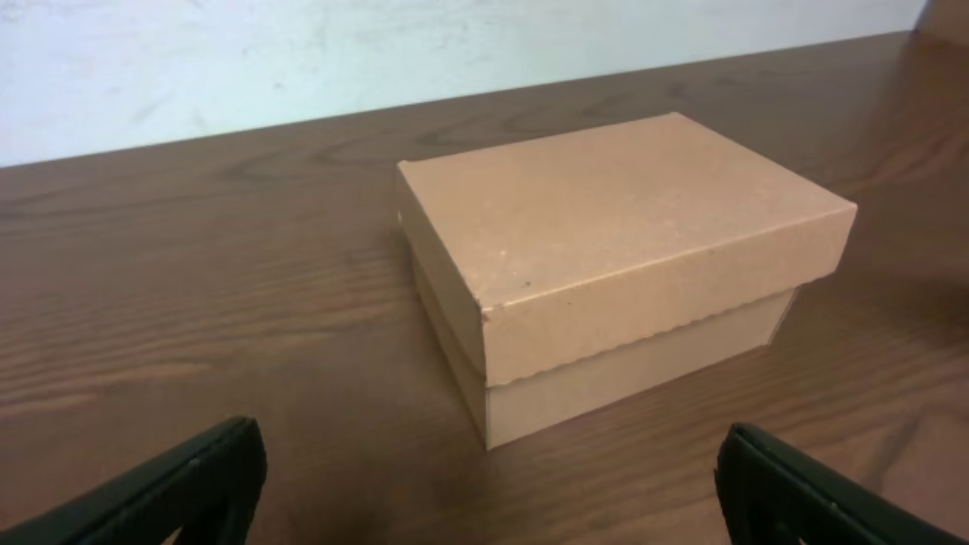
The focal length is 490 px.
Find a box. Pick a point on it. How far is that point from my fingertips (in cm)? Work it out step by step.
Where the fingertips would meet: at (482, 447), depth ≈ 9.5 cm
Box: at (621, 242), depth ≈ 22.1 cm
Ahead = object depth − fingertip depth = 22.1 − 9.5 = 12.6 cm
Right of the fingertips ≈ 6.1 cm
Down from the fingertips ≈ -4.7 cm
Straight-line distance = √(ahead² + right² + down²) = √(12.6² + 6.1² + (-4.7)²) = 14.8 cm
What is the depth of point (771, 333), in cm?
30.2
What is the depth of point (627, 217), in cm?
23.7
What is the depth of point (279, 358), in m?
0.303
